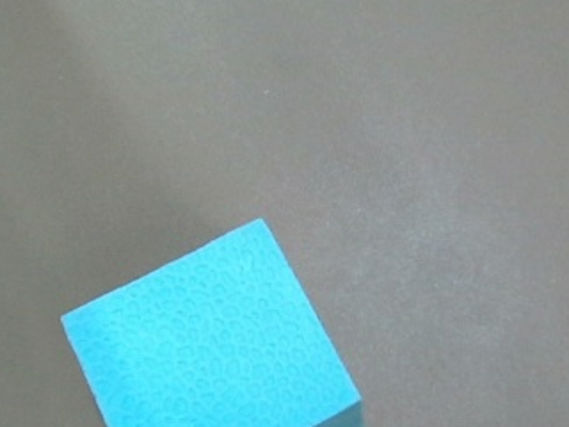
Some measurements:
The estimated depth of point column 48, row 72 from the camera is 29.8 centimeters.
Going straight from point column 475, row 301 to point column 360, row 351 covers 4.6 centimeters.
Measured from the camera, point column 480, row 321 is 23.8 centimeters away.
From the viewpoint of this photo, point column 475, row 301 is 24.1 centimeters away.
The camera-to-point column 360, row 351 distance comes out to 23.9 centimeters.
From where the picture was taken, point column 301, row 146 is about 27.3 centimeters away.
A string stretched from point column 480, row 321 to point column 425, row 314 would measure 2.0 centimeters.
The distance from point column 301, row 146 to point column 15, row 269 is 11.3 centimeters.
